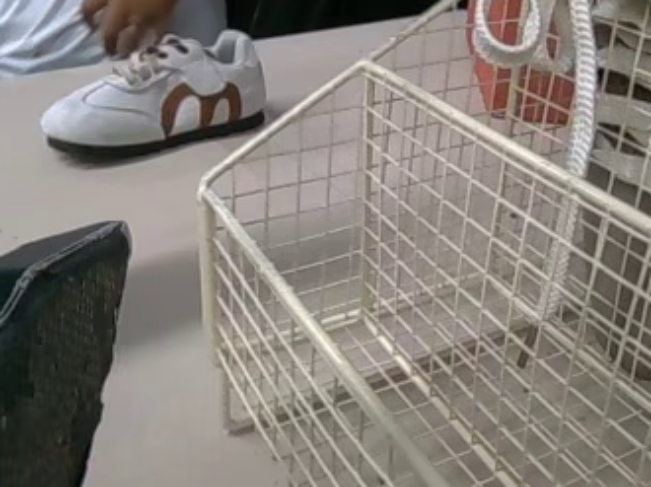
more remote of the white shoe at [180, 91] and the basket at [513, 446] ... white shoe
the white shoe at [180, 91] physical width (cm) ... 6.7
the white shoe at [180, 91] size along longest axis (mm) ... 147
